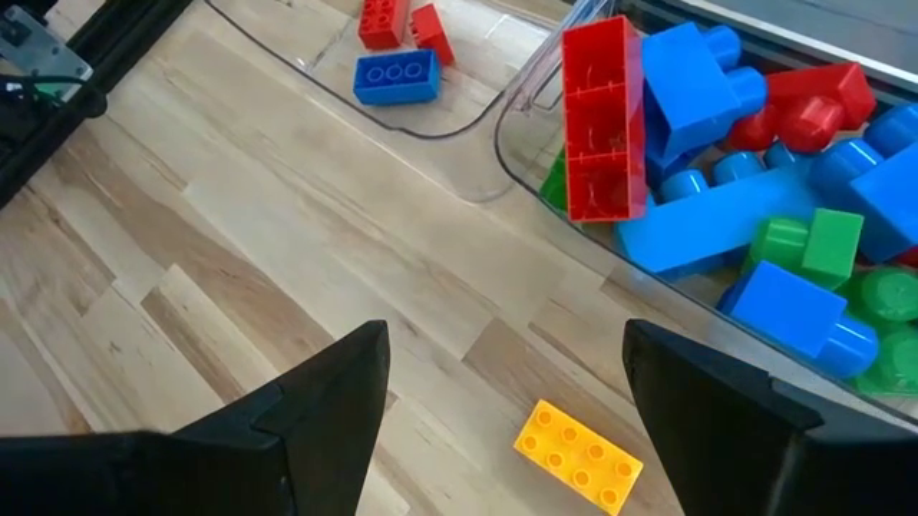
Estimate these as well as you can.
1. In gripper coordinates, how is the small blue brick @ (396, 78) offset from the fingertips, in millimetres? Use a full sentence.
Getting the fingertips onto the small blue brick @ (396, 78) requires moving 66 millimetres left, 60 millimetres up and 287 millimetres forward.
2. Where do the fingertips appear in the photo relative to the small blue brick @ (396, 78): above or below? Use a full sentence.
The fingertips appear below the small blue brick @ (396, 78) in the photo.
